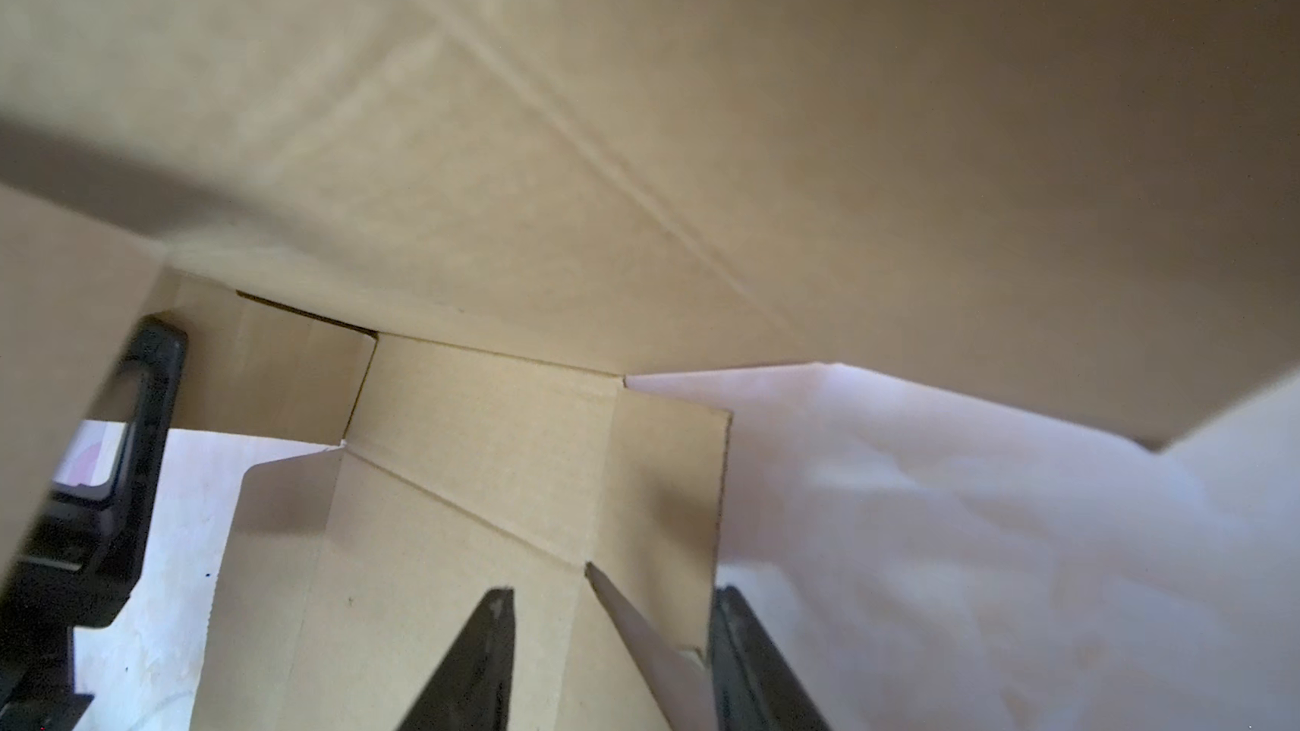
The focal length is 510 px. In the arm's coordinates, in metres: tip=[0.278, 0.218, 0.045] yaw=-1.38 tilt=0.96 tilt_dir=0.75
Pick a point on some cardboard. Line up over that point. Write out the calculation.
Cardboard: pixel (507, 467)
Spot straight below the gripper: (695, 588)
Offset right in the image ≈ -0.066 m
Offset up in the image ≈ 0.028 m
Image right, in the arm's axes = (cos(yaw), sin(yaw)) = (cos(-1.38), sin(-1.38)) = (0.190, -0.982)
Image up, in the arm's axes = (-sin(yaw), cos(yaw)) = (0.982, 0.190)
Move = offset right * image right + offset up * image up = -0.066 * (0.190, -0.982) + 0.028 * (0.982, 0.190) = (0.015, 0.070) m
Goal = tip + move = (0.278, 0.218) + (0.015, 0.070) = (0.293, 0.288) m
Distance to move = sqrt(0.015^2 + 0.070^2) = 0.072 m
Lined up before moving (within 0.02 m)? 0.072 >= 0.02, so no
